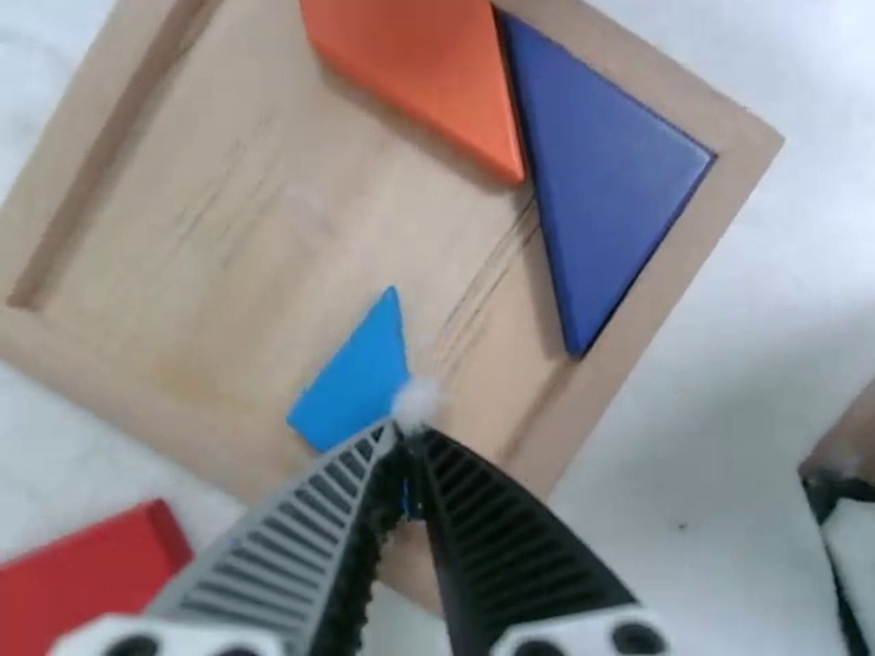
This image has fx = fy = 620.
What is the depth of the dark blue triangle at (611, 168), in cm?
11.8
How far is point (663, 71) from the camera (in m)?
0.12
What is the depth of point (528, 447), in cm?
12.8
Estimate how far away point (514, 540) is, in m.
0.09
